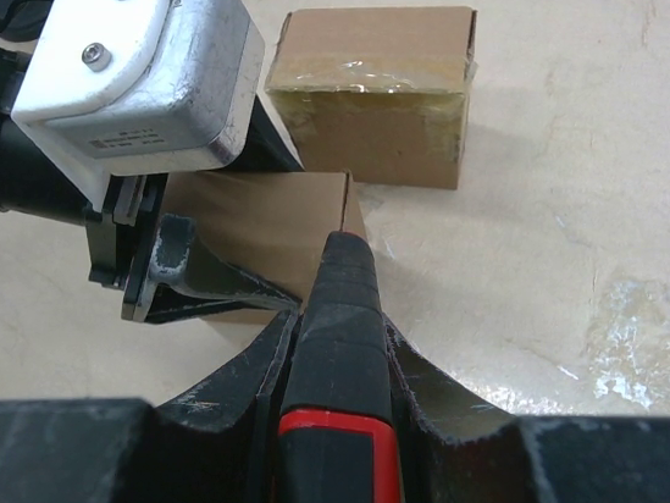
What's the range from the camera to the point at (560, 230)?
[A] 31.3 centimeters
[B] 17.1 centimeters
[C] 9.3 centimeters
A
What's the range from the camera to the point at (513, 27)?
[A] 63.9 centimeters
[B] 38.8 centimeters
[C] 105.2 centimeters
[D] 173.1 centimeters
B
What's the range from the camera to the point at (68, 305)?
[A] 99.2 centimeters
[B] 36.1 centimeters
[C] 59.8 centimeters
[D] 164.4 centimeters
B
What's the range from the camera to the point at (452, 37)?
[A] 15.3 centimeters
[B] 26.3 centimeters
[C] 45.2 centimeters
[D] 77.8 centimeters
B
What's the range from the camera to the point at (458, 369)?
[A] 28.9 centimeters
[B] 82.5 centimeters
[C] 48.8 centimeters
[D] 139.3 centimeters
A
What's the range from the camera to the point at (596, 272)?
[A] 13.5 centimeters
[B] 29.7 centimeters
B
